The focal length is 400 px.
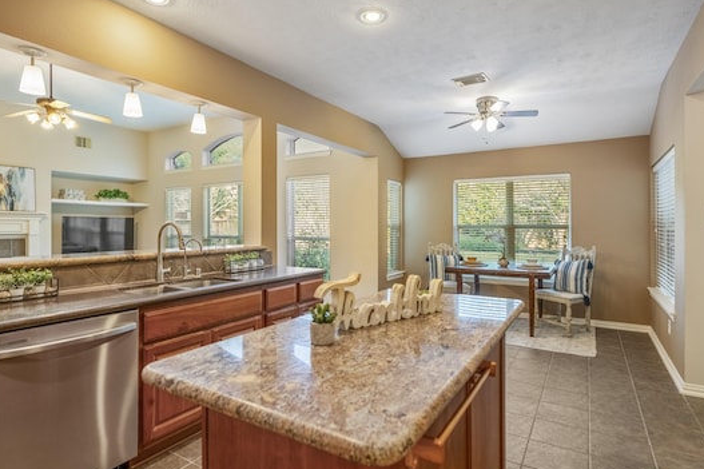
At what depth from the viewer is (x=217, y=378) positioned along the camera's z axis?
1035 millimetres

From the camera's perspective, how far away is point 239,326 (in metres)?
2.78

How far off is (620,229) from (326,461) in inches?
212

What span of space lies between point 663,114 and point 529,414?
3224mm

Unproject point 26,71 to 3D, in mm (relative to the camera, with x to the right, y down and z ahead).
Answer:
(-1805, -905, 2129)

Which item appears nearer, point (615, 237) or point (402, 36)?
point (402, 36)

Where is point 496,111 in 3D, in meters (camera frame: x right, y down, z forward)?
(1.54, -1.32, 4.18)

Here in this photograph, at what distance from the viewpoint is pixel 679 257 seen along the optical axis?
3201mm

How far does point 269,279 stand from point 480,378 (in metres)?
1.97

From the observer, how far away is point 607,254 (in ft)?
16.8

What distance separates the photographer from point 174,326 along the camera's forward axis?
2354 millimetres

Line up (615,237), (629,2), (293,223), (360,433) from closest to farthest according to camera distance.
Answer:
1. (360,433)
2. (629,2)
3. (615,237)
4. (293,223)

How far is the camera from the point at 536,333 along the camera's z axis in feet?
15.8

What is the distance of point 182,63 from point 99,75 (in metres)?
0.59

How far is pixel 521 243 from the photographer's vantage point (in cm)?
576

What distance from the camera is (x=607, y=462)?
7.54 feet

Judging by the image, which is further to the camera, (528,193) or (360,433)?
(528,193)

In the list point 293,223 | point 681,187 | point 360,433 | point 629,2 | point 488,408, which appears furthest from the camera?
point 293,223

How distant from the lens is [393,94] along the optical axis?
14.0 ft

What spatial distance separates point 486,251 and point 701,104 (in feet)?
11.1

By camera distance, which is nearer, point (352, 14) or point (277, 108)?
point (352, 14)

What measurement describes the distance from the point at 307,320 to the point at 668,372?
3594 millimetres

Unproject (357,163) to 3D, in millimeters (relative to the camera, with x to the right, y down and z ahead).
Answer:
(77, -1047, 5756)
